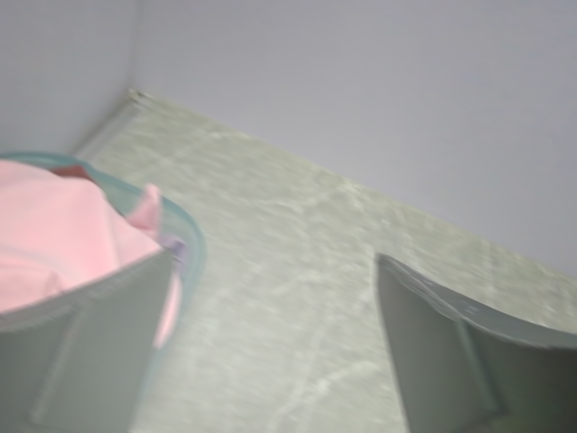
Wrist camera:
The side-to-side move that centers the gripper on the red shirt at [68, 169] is 23 cm to the left.
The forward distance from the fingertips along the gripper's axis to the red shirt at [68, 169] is 19 cm.
